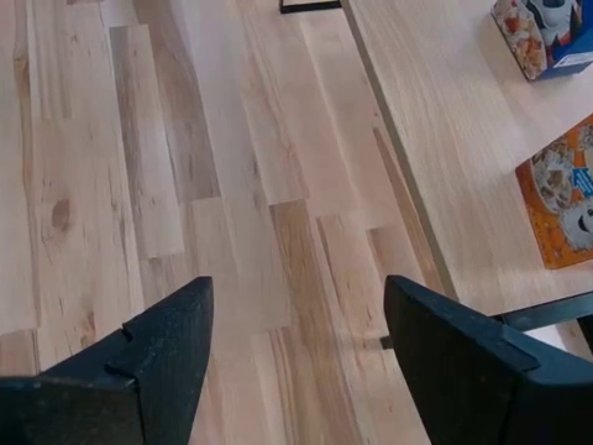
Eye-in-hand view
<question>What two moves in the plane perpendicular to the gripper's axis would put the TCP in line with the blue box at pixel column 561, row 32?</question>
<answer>Right: 18.5cm / up: 8.2cm.</answer>
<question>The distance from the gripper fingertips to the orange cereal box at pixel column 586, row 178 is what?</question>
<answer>20.0cm.</answer>
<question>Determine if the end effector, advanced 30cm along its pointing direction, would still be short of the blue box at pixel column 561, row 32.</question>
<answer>No.</answer>
